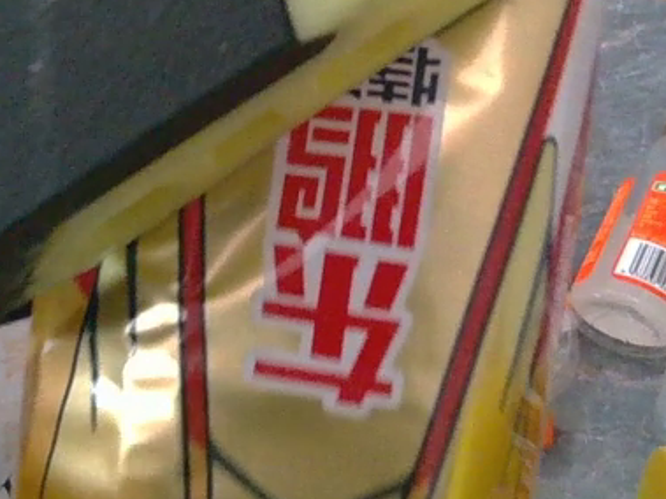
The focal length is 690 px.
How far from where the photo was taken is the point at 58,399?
7.2 cm

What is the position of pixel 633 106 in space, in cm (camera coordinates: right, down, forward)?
(21.3, -10.2, 49.6)

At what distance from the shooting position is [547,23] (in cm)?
6.6

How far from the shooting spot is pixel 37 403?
73mm

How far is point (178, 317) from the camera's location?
0.069 meters

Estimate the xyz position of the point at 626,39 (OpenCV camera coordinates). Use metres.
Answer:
(0.227, -0.163, 0.537)

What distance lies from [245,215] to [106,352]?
2.1 centimetres

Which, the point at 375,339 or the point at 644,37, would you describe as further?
the point at 644,37

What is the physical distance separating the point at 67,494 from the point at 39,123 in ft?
0.146

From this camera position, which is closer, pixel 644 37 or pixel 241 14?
pixel 241 14

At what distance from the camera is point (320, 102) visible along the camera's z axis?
0.063 metres

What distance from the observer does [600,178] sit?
1.557 feet

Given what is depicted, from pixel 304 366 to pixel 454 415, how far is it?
16 mm

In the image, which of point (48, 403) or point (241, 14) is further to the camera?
point (48, 403)

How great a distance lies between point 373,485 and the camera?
0.071 metres

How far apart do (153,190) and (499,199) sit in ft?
0.109

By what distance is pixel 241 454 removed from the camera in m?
0.070

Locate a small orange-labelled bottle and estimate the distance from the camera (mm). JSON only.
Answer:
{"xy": [654, 236], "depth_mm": 358}
